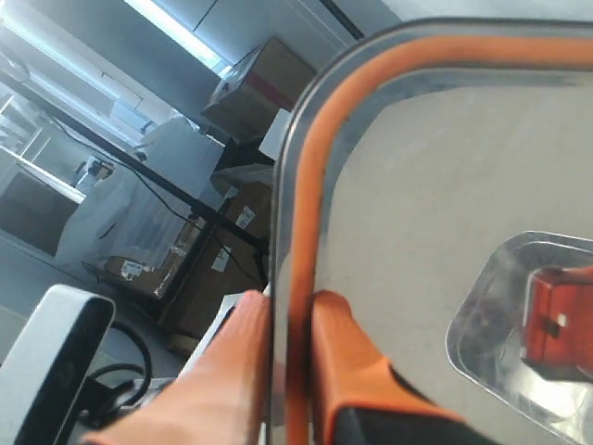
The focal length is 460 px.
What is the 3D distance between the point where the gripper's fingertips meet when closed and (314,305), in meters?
0.02

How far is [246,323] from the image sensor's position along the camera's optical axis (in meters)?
0.10

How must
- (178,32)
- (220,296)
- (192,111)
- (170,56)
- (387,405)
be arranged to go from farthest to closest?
(192,111) > (170,56) > (178,32) > (220,296) > (387,405)

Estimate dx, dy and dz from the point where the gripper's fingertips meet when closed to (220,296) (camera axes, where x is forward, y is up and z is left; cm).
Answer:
(172.3, -34.3, 29.8)

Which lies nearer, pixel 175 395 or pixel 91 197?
pixel 175 395

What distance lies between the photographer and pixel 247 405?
0.07 metres

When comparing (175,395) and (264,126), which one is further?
(264,126)

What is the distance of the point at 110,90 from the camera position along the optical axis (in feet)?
13.13

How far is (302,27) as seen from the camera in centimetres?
170.8

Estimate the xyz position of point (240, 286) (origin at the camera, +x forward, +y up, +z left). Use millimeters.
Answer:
(1839, -334, 220)

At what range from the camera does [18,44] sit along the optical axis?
3.96 metres

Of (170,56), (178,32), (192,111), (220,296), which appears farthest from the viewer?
(192,111)

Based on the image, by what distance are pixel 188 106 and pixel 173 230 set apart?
4.462 ft

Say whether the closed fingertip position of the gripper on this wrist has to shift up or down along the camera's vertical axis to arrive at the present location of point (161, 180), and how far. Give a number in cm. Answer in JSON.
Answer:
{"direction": "up", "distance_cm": 10.5}

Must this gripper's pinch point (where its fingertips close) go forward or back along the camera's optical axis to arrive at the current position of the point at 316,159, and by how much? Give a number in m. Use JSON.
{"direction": "back", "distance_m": 0.019}

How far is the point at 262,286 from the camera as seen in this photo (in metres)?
1.70

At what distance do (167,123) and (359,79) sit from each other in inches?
80.57

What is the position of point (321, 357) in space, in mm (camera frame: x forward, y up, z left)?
(91, -31, -5)

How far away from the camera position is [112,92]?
4018 mm

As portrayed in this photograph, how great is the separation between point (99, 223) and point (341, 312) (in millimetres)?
1939

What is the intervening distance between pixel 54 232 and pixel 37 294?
0.80 meters

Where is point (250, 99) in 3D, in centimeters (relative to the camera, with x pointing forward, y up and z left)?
(182.9, 41.4, 17.7)

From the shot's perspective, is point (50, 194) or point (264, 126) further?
point (50, 194)

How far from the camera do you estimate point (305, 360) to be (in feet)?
0.34

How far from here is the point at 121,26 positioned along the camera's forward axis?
248.1 cm

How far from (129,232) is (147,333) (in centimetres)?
43.4

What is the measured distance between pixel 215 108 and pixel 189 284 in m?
0.79
